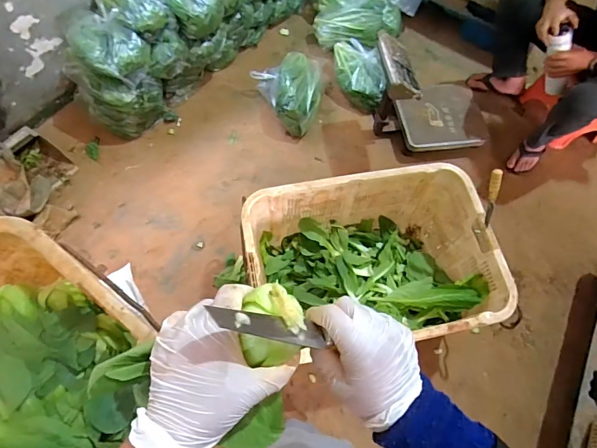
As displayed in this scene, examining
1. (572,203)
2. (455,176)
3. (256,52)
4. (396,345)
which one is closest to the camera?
(396,345)

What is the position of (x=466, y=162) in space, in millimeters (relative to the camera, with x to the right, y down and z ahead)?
(647, -236, 1561)

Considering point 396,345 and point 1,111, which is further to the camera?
point 1,111

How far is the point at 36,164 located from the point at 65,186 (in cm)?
14.4

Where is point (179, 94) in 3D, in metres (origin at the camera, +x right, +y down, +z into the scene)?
(-0.499, -0.541, 1.693)

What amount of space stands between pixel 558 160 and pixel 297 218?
43.07 inches

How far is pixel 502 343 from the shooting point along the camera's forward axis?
1337 millimetres

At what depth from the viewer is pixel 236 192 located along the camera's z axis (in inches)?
57.76

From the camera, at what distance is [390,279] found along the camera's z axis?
1281mm

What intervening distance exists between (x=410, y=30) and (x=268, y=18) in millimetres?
656

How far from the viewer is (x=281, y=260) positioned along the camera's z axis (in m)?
1.391

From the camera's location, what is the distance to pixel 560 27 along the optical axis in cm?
123.8

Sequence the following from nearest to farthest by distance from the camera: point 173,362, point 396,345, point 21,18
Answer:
point 173,362, point 396,345, point 21,18

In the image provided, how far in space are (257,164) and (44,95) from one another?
0.860 meters

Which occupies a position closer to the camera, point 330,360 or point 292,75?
point 330,360

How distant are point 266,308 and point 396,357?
0.115 m

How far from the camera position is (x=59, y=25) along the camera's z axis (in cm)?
146.8

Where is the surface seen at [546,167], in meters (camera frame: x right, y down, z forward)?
(0.984, -0.224, 1.603)

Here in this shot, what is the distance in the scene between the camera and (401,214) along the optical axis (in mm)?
1402

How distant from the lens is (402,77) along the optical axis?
1268 mm

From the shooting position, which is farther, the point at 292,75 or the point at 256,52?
the point at 256,52

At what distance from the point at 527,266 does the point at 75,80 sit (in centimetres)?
179.8

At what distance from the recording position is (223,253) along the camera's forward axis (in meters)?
1.409
